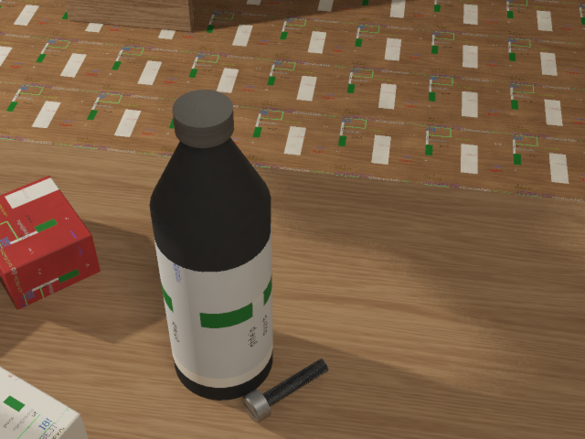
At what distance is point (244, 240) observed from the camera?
1.490 ft

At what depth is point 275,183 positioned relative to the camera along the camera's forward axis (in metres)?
0.695

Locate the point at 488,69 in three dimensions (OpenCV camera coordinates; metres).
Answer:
(0.430, -0.328, 1.883)

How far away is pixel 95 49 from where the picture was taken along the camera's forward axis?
75.69 inches

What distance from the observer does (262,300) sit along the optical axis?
19.87 inches

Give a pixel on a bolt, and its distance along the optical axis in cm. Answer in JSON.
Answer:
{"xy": [280, 391], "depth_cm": 54.4}

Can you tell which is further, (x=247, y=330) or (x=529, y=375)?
(x=529, y=375)

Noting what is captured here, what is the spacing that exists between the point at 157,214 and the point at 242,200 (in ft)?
0.155

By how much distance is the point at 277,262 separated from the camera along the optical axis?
0.636 metres

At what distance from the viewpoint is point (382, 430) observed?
540mm

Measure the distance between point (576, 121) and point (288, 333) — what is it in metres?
1.340

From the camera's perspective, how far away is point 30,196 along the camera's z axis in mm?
625

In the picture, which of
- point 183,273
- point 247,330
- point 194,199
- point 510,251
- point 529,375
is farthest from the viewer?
point 510,251

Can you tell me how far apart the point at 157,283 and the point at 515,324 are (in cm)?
25.6

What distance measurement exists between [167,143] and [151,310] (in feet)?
3.712

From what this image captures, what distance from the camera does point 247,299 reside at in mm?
489

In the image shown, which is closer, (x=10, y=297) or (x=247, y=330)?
(x=247, y=330)

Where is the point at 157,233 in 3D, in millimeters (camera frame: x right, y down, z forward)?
(-73, 8, 463)
